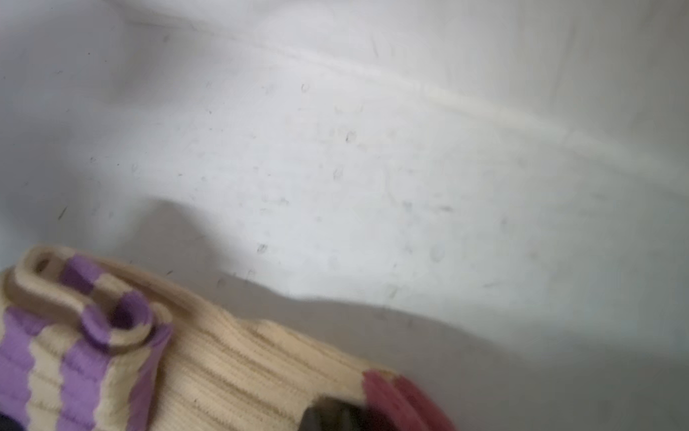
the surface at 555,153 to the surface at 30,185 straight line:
23.8 cm
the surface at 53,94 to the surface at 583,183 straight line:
25.4 cm
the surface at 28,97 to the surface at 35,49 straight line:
3.5 cm
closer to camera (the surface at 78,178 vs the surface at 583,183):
the surface at 583,183
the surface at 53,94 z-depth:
18.8 cm
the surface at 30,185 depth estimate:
17.5 cm
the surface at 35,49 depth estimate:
21.1 cm
